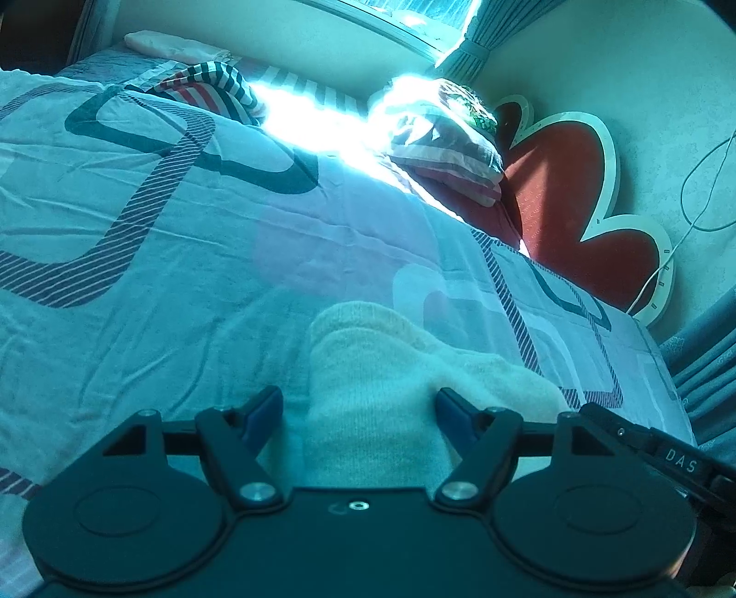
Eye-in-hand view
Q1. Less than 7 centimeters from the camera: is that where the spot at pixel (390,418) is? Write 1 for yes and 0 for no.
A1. 0

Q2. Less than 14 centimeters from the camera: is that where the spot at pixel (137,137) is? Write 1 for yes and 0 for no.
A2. 0

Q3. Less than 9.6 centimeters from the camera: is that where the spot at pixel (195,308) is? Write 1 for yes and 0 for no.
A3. 0

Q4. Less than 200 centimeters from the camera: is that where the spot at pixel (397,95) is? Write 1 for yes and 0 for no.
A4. 1

